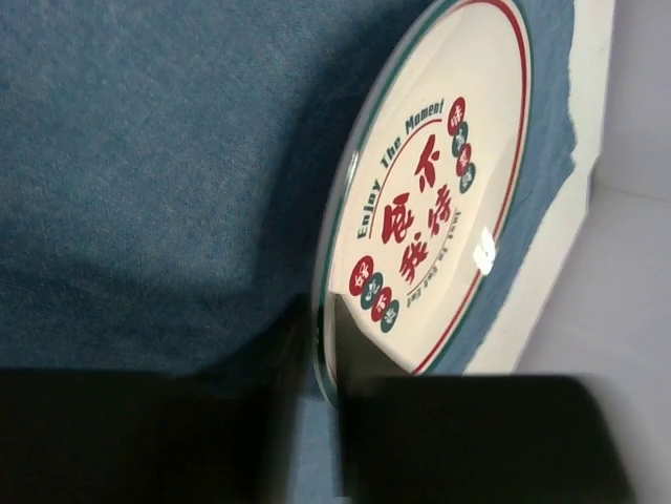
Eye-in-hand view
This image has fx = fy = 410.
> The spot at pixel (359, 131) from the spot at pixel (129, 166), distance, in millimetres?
64 millimetres
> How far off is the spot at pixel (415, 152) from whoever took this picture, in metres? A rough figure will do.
0.18 metres
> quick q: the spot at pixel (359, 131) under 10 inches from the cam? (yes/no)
yes
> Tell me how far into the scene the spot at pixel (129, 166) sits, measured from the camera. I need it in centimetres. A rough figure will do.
10 centimetres
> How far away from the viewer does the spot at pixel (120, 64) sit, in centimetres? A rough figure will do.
9 centimetres
